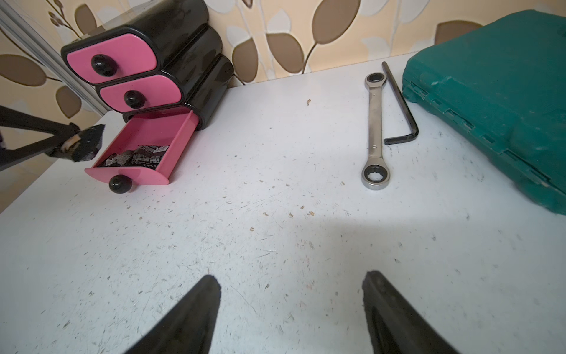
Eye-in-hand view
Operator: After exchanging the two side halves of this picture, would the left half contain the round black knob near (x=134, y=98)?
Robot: no
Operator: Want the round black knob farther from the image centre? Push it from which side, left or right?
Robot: right
